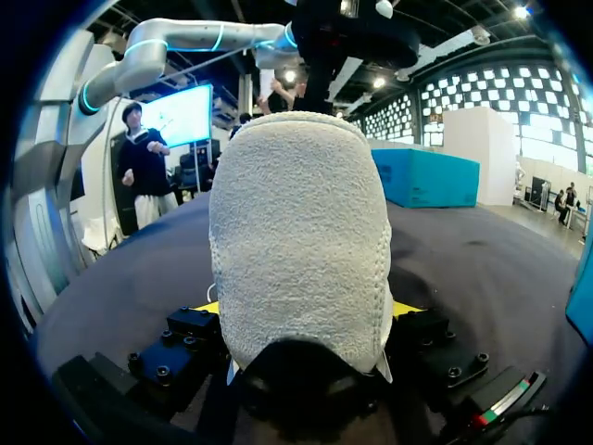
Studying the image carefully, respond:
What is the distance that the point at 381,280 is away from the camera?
0.203ft

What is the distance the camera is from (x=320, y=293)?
2.11 inches

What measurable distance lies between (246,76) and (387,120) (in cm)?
490.9

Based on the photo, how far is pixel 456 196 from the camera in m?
0.42

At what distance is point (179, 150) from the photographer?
344.1 centimetres

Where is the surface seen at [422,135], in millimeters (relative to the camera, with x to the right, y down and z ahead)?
(3507, -2861, 4855)

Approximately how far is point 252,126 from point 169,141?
89.53 inches

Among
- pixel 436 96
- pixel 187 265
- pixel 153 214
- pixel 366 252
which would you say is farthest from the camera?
pixel 436 96

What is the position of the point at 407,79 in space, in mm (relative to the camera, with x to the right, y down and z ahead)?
(3013, -4572, 4139)

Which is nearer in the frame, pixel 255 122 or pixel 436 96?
pixel 255 122

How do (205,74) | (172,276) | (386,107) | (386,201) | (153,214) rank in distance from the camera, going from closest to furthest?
(172,276)
(386,201)
(153,214)
(205,74)
(386,107)

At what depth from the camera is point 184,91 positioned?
138.7 centimetres

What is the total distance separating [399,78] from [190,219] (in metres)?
6.71

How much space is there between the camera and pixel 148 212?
45.47 inches

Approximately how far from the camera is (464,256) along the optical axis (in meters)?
0.20

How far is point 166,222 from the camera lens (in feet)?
1.26

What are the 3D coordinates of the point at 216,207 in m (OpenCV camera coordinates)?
(-0.034, -0.008, 0.066)

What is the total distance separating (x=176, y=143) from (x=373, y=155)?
2.02 m

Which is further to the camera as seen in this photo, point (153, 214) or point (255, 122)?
point (153, 214)

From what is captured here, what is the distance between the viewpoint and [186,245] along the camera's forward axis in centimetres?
26.2

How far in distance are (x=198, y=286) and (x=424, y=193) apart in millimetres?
476

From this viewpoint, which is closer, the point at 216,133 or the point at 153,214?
the point at 153,214
